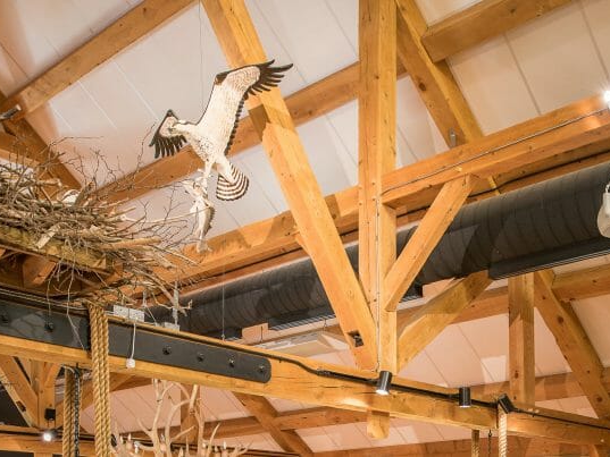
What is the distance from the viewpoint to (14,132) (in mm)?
6821

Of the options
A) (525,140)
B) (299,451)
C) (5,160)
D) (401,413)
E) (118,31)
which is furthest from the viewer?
(299,451)

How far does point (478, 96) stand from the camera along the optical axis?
5247mm

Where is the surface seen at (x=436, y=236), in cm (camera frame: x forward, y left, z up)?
(433, -70, -4)

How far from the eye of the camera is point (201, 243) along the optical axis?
4.16 m

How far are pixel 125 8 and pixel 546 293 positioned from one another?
3.75 metres

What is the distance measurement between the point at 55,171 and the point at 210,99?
351 centimetres

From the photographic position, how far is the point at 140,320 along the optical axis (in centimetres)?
328

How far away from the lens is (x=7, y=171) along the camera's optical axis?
7.83 feet

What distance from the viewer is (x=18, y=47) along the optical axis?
6406 mm

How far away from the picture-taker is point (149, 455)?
802cm

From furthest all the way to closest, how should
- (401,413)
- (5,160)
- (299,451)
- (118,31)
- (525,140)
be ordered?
(299,451)
(5,160)
(118,31)
(401,413)
(525,140)

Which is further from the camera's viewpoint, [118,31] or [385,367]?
[118,31]

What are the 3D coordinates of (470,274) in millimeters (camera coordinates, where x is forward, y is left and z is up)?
(5309, -1080, -303)

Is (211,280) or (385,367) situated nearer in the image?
(385,367)

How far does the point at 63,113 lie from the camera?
6724 millimetres

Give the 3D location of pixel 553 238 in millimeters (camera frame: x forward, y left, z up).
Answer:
(4360, -1329, -55)

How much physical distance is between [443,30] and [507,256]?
1.44 meters

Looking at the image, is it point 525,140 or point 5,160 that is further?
point 5,160

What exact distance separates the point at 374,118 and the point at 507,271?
1163 millimetres

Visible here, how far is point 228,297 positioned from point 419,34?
98.0 inches

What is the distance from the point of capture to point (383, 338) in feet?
14.8

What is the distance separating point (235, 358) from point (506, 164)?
168 cm
